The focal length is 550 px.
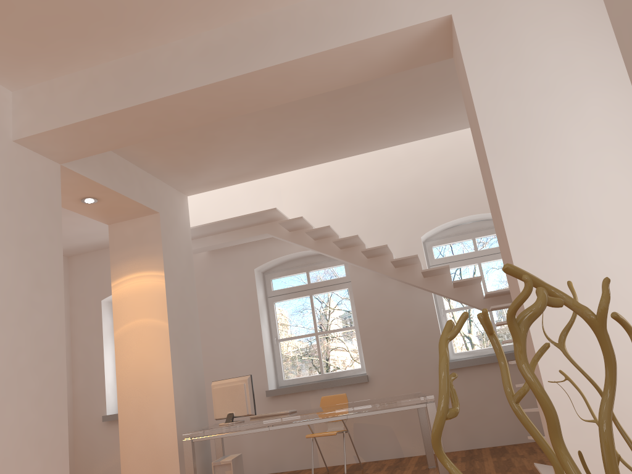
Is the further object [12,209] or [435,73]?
[435,73]

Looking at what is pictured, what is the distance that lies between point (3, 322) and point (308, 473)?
13.5 ft

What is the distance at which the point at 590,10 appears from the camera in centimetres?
307

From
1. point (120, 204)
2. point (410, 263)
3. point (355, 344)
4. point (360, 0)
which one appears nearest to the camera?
point (360, 0)

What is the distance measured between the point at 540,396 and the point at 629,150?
2.73 m

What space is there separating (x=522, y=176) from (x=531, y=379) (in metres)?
2.57

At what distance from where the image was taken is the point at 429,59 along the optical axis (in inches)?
147

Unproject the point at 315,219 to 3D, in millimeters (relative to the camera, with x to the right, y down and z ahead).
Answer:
(-4, -239, 7449)

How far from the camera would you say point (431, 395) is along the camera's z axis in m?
4.76

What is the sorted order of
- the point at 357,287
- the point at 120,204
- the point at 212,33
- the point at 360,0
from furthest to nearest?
the point at 357,287
the point at 120,204
the point at 212,33
the point at 360,0

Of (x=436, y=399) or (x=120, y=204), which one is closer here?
(x=120, y=204)

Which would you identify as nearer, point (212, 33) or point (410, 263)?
point (212, 33)

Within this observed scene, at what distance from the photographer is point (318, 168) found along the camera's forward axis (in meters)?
7.60

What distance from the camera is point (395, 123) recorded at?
553 centimetres

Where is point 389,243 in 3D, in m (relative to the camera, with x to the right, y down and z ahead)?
(0.95, 0.08, 7.12)

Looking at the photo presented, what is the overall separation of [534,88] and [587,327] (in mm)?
1330

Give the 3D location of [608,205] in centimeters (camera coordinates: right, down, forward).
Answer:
(151, -16, 283)

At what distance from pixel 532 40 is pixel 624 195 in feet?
3.35

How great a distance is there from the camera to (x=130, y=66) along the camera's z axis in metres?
3.82

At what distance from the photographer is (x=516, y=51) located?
3134mm

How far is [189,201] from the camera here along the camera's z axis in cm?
801

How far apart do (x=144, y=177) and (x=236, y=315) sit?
8.27 feet

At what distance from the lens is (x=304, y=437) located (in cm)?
686
